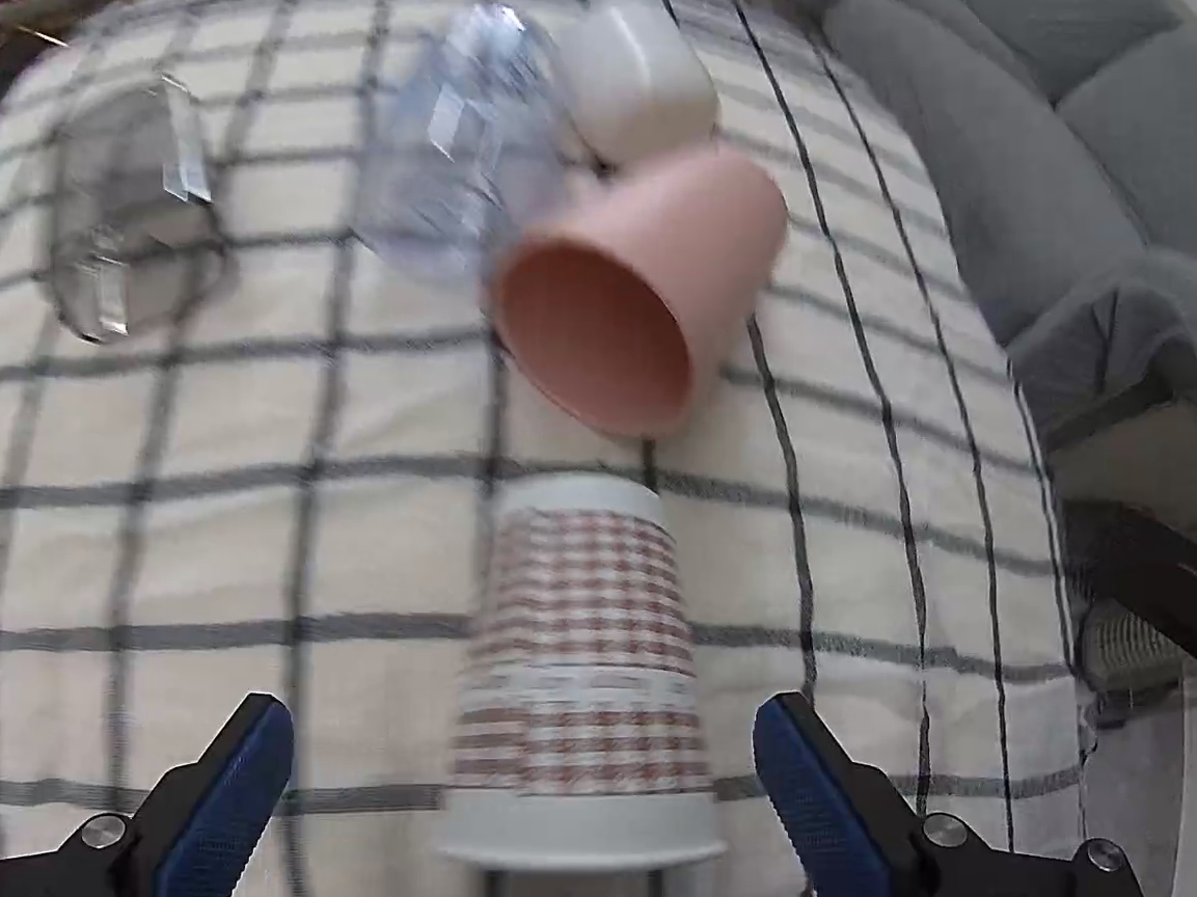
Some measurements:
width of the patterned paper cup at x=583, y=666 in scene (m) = 0.06
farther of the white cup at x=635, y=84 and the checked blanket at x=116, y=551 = white cup
